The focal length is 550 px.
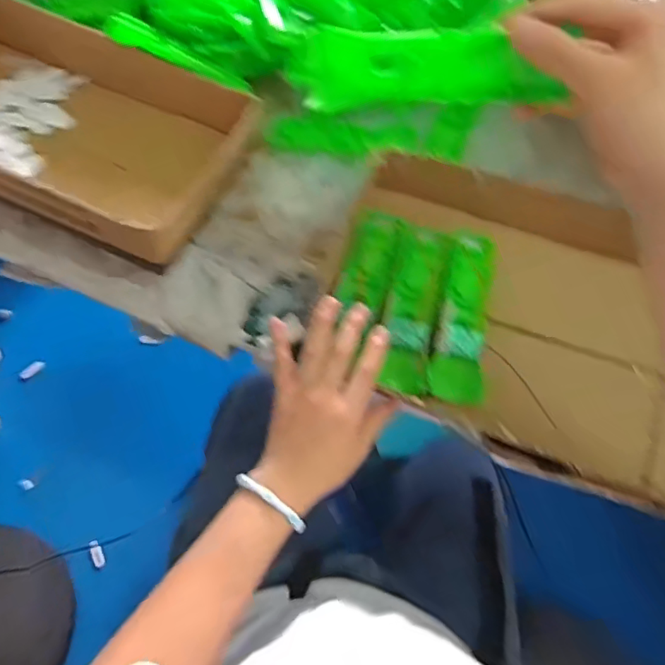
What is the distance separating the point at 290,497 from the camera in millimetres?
465

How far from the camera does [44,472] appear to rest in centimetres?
129.5

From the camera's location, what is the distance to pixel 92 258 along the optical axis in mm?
546

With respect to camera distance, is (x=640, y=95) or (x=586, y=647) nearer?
(x=640, y=95)

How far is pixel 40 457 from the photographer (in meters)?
1.292

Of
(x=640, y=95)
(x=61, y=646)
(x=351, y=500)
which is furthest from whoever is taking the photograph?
(x=351, y=500)

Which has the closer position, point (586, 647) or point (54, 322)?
point (586, 647)

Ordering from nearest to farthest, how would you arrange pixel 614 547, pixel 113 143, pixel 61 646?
1. pixel 113 143
2. pixel 61 646
3. pixel 614 547

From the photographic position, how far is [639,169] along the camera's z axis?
1.064 ft

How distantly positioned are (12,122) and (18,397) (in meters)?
0.874

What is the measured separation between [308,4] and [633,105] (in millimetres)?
463

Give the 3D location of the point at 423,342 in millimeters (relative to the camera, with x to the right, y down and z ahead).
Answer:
(80, 8, 526)

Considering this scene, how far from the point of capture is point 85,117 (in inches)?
23.32

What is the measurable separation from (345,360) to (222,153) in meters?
0.258

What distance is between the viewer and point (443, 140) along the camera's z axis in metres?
0.589

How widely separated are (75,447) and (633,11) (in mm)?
1421

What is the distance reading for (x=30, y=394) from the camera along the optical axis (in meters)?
1.277

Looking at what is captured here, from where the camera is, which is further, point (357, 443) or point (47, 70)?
point (47, 70)

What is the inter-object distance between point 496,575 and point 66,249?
23.82 inches

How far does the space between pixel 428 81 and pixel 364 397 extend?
244 millimetres

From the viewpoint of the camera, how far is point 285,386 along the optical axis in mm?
487

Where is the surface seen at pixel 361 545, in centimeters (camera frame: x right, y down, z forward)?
(5.4, 45.6, 124.8)

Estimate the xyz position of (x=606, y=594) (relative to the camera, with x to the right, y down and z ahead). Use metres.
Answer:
(0.503, 0.486, 1.145)
